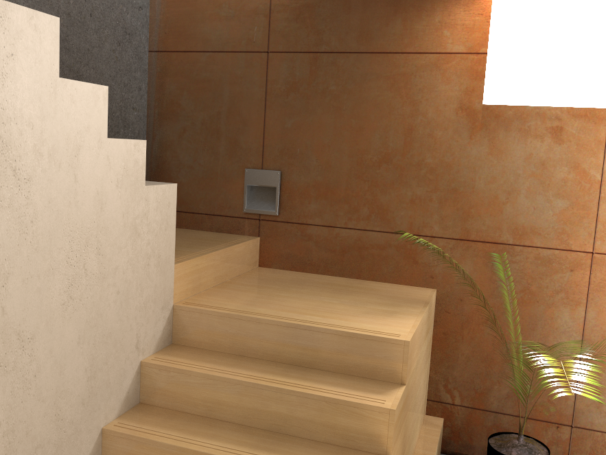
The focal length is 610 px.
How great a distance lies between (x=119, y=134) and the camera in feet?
11.6

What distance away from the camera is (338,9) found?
3.34 metres

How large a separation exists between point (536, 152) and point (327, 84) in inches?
45.9

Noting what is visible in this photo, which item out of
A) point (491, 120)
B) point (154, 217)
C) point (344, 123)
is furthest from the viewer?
point (344, 123)

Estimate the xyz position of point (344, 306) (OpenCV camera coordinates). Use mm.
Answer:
(196, 369, 2855)

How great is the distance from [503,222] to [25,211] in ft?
7.64

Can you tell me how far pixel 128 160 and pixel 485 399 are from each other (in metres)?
2.27

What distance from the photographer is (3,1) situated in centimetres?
165

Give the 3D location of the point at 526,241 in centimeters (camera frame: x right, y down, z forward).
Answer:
(115, 7, 316)

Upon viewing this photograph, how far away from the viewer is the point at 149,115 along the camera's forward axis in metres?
3.77

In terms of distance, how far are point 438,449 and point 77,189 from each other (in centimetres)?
231

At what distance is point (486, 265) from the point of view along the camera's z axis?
3.24 meters

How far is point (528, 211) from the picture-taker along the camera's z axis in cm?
315

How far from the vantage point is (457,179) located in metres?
3.24

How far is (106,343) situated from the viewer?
88.7 inches

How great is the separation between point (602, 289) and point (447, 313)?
776mm

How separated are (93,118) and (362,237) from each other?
1781mm

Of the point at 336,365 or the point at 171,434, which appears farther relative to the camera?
the point at 336,365

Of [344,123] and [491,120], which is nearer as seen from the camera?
[491,120]

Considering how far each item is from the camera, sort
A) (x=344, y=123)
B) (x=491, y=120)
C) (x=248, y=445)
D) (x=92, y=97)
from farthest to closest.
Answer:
(x=344, y=123) → (x=491, y=120) → (x=248, y=445) → (x=92, y=97)

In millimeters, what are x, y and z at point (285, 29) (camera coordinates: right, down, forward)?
(-97, -1125, 3441)

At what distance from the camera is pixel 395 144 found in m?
3.32

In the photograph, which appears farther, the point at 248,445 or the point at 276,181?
the point at 276,181
